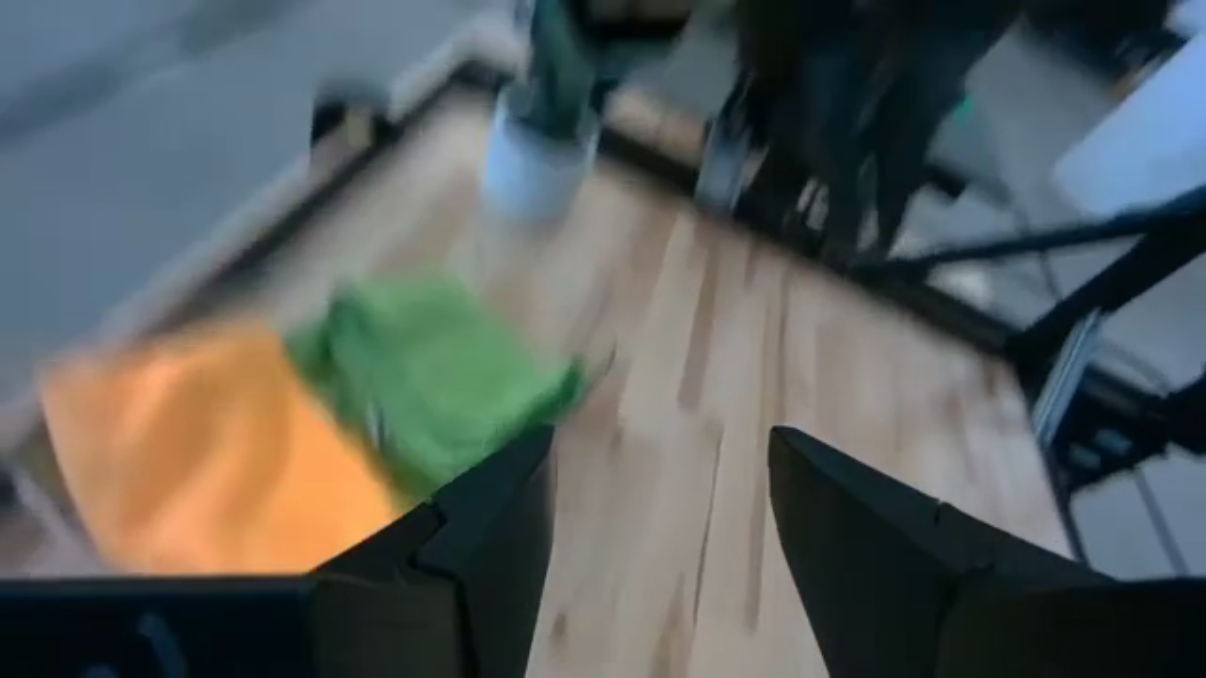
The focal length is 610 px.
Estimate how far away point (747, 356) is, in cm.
56.5
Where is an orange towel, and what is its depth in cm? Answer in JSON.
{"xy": [223, 486], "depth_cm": 27.2}
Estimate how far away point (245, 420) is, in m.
0.29
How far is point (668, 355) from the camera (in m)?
0.53
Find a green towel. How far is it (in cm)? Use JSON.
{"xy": [424, 375], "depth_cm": 36.8}
